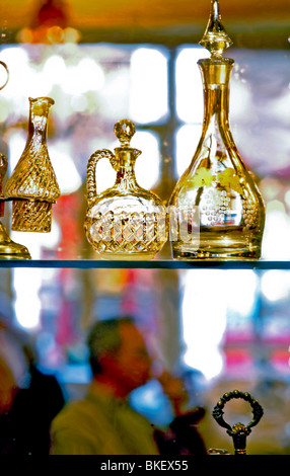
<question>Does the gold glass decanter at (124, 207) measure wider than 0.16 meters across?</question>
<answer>no</answer>
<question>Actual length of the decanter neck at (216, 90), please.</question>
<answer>0.09 meters</answer>
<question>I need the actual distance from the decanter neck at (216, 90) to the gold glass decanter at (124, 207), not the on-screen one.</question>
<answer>0.20 meters</answer>
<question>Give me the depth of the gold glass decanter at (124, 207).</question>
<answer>1.26 meters</answer>
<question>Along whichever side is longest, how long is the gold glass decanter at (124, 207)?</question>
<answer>0.18 meters</answer>
